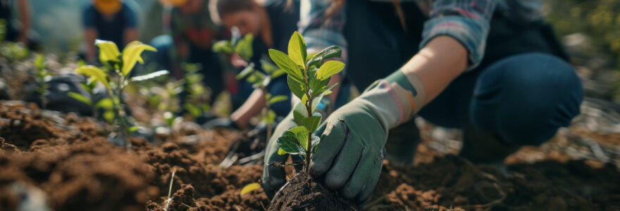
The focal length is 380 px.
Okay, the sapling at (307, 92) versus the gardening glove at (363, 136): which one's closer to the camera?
sapling

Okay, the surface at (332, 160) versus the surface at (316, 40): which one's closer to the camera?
surface at (332, 160)

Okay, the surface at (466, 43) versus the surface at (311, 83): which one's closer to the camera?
surface at (311, 83)

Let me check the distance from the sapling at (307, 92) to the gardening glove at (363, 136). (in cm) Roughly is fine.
14

